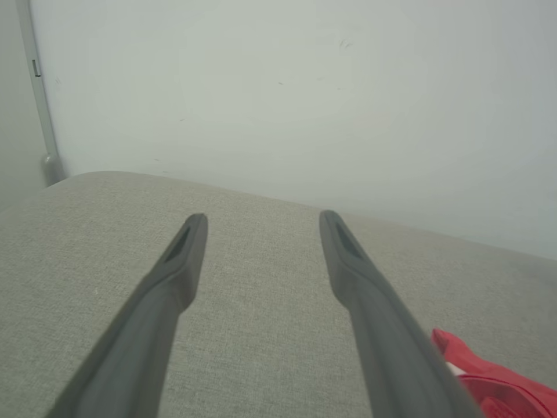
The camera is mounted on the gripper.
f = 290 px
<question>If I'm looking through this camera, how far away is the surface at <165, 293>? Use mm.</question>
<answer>70</answer>
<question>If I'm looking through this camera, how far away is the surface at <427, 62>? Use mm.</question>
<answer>521</answer>
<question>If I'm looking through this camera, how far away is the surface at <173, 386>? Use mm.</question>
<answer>205</answer>
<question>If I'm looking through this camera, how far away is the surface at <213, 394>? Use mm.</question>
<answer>205</answer>
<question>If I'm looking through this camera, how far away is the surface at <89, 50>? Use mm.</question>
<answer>595</answer>
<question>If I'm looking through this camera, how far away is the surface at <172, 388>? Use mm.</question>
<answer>204</answer>
